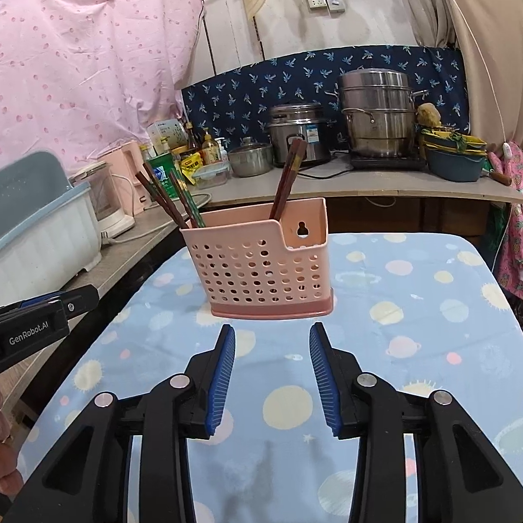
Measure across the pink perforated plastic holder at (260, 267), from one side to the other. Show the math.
Real span ≈ 15.9 cm
Edges: (252, 205), (264, 318)
Span in pixels = sqrt((264 - 252)^2 + (318 - 205)^2) = 114 px
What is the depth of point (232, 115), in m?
1.170
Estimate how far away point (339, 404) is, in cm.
7.0
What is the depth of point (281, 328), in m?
0.341
